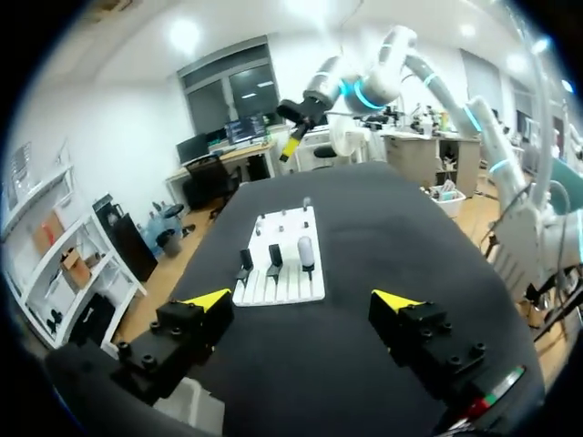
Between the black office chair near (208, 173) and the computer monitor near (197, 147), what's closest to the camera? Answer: black office chair
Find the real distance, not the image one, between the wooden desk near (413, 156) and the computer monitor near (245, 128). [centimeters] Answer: 215.1
